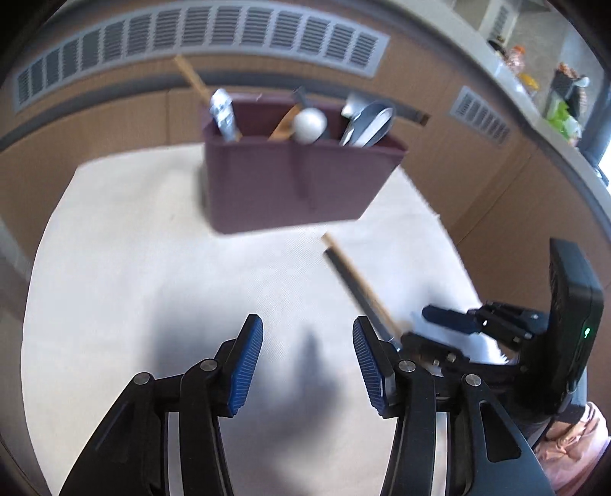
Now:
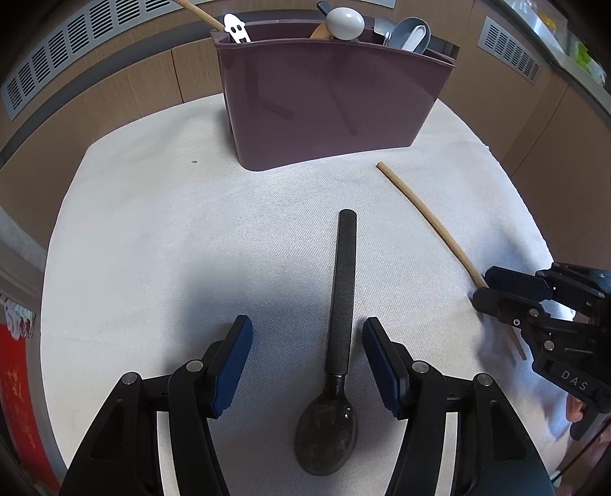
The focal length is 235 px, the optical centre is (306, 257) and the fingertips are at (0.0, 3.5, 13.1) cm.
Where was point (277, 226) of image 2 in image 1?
[233, 287]
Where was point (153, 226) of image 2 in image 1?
[133, 270]
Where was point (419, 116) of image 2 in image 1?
[369, 194]
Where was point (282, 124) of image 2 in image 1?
[248, 204]
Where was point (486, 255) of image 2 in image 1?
[412, 316]
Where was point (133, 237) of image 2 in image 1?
[115, 276]
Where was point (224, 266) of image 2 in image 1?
[188, 314]
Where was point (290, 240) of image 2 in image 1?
[241, 300]
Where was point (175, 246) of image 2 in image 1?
[150, 292]
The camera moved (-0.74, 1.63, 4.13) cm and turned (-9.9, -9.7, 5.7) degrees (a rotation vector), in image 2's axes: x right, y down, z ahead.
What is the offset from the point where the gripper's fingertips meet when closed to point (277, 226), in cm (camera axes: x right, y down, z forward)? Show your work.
Same point in image 1: (233, 287)
Lens distortion: too large to triangulate
Depth by eye ~ 15.0 cm
Right of the camera = (x - centre x) * depth / focal length = (277 - 306) * 15.0 / 235 = -1.9 cm
Down from the camera = (y - centre y) * depth / focal length = (226 - 257) * 15.0 / 235 = -2.0 cm
Offset = (right, down, depth) - fingertips = (-1.9, -2.0, 15.0) - (0.0, 3.5, 13.1) = (-1.9, -5.5, 1.9) cm
Between the fingers? no
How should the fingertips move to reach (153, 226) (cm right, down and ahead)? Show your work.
Same point in image 1: (133, 270)
Lens distortion: too large to triangulate
Depth by eye ~ 14.5 cm
Right of the camera ~ -11.1 cm
Down from the camera ~ -2.3 cm
Offset = (right, down, depth) - fingertips = (-11.1, -2.3, 14.5) - (0.0, 3.5, 13.1) = (-11.1, -5.8, 1.4) cm
Between the fingers? no
